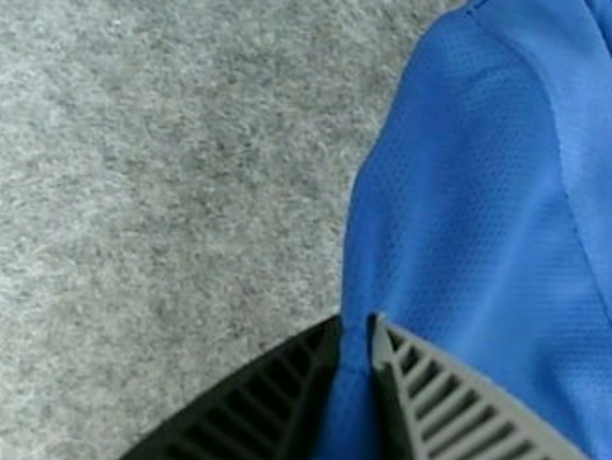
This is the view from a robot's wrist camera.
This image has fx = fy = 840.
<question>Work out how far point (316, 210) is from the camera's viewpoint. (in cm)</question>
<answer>roughly 21.1 centimetres</answer>
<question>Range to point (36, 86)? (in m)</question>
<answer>roughly 0.208 metres</answer>
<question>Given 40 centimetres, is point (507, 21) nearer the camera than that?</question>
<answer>yes</answer>
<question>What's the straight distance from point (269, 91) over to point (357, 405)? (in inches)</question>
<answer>roughly 4.1 inches</answer>
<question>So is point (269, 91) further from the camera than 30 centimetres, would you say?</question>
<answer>no</answer>
